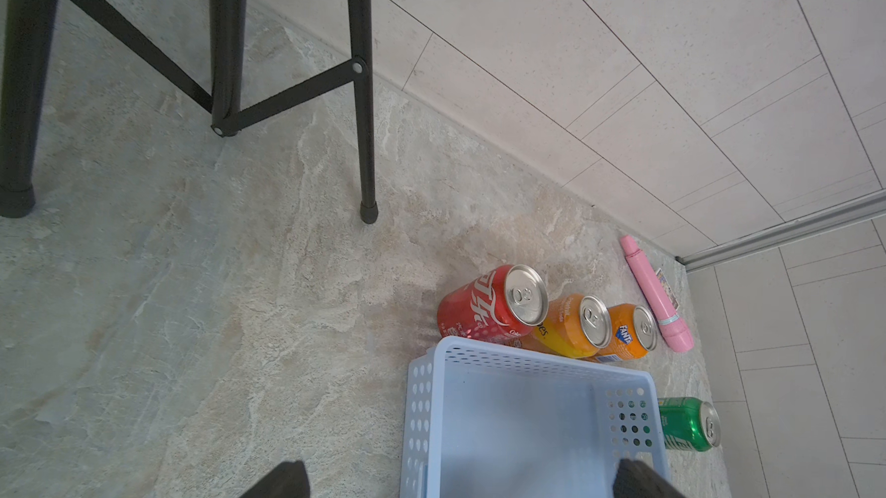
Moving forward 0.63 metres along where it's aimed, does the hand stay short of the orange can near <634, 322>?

no

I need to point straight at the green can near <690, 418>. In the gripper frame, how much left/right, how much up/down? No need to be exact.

Aligning the claw with the green can near <690, 418> in the tool frame takes 0.29 metres to the right and 0.24 metres down.

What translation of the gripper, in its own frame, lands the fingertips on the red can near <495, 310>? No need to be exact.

The TCP reaches the red can near <495, 310> after a tool-frame translation of 0.03 metres to the right, 0.06 metres down and 0.19 metres forward.

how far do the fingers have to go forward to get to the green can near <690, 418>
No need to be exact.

0.24 metres ahead.

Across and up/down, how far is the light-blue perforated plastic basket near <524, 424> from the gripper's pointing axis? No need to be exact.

It's 0.07 metres to the right and 0.23 metres down in the gripper's frame.

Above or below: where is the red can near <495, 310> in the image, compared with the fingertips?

In the image, the red can near <495, 310> is above the fingertips.

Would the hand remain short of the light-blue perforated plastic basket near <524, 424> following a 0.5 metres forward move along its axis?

no

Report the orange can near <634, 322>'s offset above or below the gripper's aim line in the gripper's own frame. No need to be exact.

The TCP, moving up or down in the end effector's frame to center on the orange can near <634, 322>, needs to go 0.13 metres down.

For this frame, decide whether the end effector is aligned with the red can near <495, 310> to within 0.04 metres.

no

